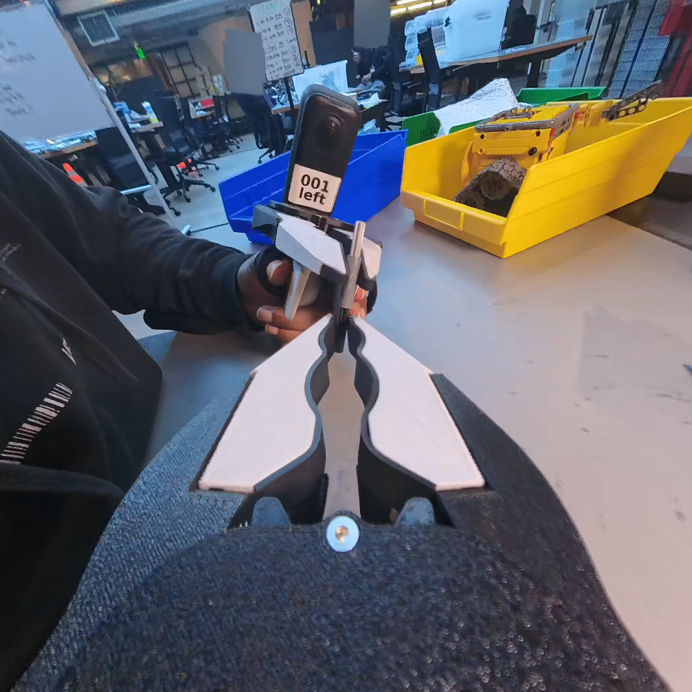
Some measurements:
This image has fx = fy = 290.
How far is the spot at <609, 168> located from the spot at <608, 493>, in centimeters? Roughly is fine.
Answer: 36 cm.
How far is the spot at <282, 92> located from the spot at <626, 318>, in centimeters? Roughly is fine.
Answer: 327 cm.
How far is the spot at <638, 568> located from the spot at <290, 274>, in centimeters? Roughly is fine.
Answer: 24 cm.
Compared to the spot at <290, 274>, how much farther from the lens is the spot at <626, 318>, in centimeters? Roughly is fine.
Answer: 7 cm.
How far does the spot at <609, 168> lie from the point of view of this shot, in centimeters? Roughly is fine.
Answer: 33 cm.
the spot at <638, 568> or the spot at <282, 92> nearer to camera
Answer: The spot at <638, 568>.
